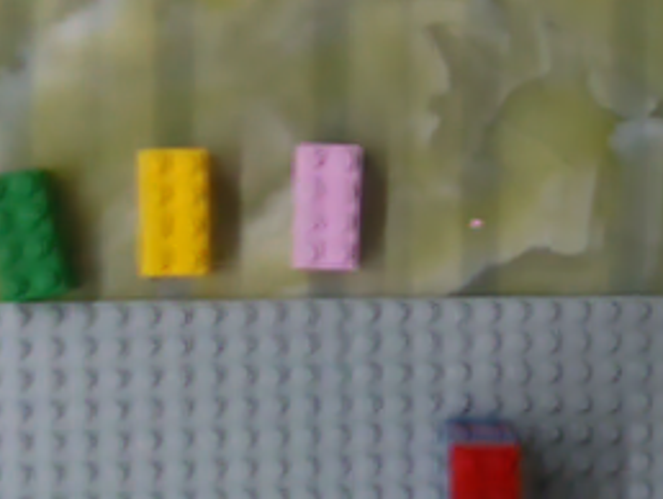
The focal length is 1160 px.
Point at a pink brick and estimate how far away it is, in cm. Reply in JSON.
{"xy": [325, 160], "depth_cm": 29.1}
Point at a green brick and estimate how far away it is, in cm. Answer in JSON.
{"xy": [16, 194], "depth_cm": 28.3}
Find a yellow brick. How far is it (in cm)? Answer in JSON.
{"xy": [176, 186], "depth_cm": 28.8}
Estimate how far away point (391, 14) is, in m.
0.302
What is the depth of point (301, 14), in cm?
30.0
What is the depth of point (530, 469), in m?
0.302
